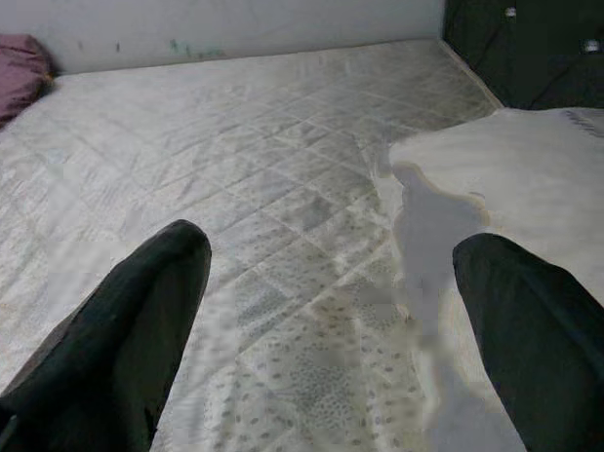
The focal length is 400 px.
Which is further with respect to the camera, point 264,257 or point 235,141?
point 235,141

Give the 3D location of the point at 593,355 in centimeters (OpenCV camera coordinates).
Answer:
(4.5, 2.0, 6.1)

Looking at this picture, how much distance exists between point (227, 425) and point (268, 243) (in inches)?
10.34

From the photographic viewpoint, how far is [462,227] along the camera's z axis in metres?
0.380

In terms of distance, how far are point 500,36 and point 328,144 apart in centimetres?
44.1

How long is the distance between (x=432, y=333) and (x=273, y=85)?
2.845ft

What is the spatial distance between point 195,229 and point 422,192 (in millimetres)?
400

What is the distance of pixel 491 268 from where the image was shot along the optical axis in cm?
8.8

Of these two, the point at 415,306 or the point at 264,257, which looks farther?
the point at 264,257

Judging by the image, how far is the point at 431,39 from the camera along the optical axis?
1179 millimetres

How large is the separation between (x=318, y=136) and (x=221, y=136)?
213 millimetres

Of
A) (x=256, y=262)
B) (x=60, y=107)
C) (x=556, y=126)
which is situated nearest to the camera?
(x=556, y=126)

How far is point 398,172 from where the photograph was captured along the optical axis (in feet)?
1.704

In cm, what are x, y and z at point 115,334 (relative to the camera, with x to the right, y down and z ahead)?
(-2.8, 1.7, 6.0)

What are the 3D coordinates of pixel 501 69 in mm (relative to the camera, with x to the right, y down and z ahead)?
(424, -334, 840)

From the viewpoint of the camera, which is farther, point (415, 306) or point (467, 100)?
point (467, 100)

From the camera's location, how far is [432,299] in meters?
0.368

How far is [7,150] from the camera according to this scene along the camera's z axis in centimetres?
91.5

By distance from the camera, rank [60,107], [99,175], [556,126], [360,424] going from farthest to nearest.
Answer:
[60,107] > [99,175] > [556,126] > [360,424]

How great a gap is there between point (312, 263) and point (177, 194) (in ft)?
1.008

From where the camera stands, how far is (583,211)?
34.3 cm

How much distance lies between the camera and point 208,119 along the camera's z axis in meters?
0.934

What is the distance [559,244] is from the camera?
32.1cm
